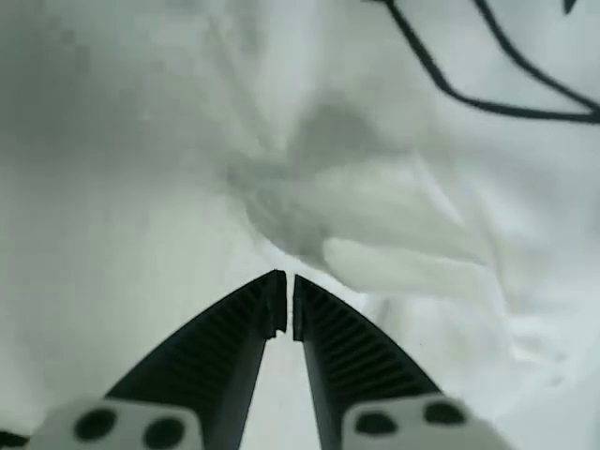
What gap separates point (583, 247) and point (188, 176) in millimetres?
156

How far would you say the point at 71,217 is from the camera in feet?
0.569

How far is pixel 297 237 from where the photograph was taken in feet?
0.566

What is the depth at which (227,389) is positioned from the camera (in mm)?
85

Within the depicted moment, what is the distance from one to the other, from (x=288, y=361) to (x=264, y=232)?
72 mm

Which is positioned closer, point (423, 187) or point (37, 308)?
point (423, 187)

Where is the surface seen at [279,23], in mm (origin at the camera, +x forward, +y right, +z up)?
(137, -5, 63)

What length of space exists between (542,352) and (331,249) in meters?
0.109

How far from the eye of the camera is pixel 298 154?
156 mm

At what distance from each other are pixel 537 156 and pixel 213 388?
0.134 meters

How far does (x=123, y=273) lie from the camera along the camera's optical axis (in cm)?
18.6

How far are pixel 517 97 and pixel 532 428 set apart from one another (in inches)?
6.76

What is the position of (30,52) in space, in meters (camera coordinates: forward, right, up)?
(0.144, -0.089, 0.056)

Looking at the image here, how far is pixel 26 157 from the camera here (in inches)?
6.37

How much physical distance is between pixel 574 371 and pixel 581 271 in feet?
0.189

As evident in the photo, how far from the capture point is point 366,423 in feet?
0.243

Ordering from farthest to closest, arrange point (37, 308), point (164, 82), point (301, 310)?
point (37, 308)
point (164, 82)
point (301, 310)

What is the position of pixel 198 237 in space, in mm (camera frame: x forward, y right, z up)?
(175, -40, -8)

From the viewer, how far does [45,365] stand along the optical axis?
21.5 cm

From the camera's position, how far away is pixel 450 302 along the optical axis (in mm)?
183

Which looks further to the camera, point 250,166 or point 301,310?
point 250,166

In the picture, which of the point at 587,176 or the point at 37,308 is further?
the point at 37,308

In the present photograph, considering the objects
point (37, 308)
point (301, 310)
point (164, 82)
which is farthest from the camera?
point (37, 308)
